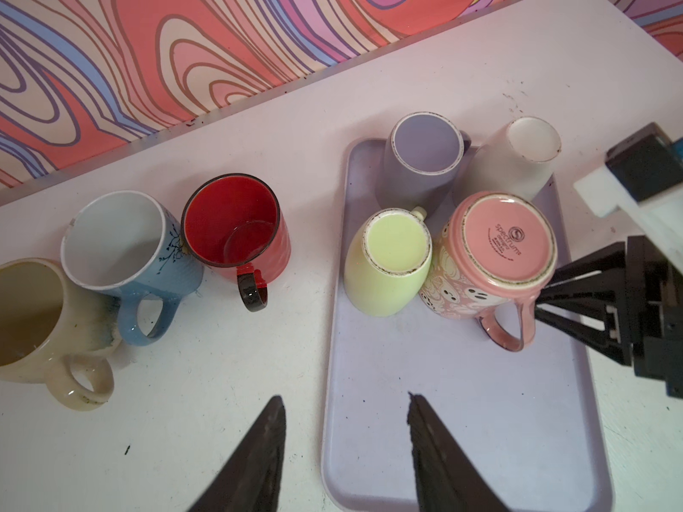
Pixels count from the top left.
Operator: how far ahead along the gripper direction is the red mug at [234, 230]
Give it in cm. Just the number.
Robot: 25.2
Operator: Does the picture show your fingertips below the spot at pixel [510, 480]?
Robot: no
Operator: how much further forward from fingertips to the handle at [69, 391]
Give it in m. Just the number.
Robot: 0.095
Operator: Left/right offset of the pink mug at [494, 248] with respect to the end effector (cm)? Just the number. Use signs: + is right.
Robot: 11.7
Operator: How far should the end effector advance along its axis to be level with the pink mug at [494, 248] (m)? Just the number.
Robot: 0.137
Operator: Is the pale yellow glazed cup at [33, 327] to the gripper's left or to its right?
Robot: left
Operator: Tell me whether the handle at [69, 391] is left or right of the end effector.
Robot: left
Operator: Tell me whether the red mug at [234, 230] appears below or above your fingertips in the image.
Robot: above
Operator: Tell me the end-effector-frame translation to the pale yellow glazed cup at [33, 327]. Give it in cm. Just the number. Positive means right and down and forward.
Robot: [-30.3, 9.9, 16.0]
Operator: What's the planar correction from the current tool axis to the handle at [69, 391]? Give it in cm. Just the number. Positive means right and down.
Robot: [-21.4, 10.4]
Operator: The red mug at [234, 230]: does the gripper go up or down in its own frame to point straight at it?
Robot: down
